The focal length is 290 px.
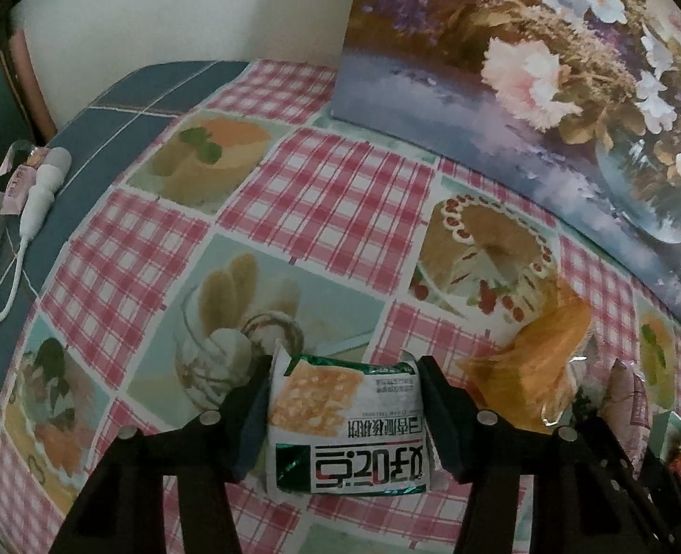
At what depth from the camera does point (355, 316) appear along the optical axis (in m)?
0.155

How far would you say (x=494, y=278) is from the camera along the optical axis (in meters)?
0.173

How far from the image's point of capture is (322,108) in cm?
24.9

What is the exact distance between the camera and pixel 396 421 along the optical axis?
95 mm

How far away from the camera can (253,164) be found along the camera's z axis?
0.204 metres

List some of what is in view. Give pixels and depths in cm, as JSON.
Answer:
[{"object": "soft green-and-white snack packet", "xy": [347, 429], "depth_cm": 9.2}]

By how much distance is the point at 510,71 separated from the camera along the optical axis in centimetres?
15.0

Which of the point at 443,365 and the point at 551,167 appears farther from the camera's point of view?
the point at 551,167

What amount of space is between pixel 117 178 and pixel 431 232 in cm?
27.0

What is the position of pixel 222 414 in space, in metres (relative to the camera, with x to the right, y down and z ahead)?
(-0.035, 0.040, 0.075)

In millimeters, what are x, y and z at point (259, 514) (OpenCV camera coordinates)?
(-40, 116, 103)

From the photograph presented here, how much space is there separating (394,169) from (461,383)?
0.518ft

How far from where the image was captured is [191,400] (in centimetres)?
12.7

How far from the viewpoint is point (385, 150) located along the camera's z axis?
222 millimetres

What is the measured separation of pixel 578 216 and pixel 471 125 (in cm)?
13.0

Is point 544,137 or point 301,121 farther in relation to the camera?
point 301,121

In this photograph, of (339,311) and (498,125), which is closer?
(339,311)

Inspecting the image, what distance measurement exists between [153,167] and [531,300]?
0.315 m
